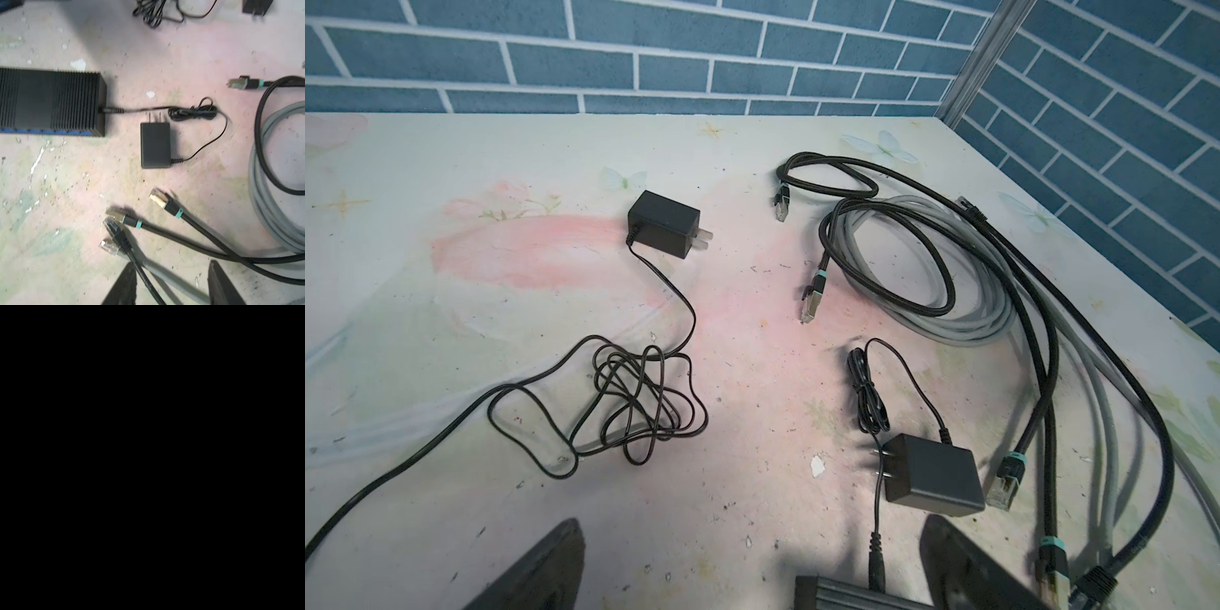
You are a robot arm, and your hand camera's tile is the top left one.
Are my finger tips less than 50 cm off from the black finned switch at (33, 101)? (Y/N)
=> Y.
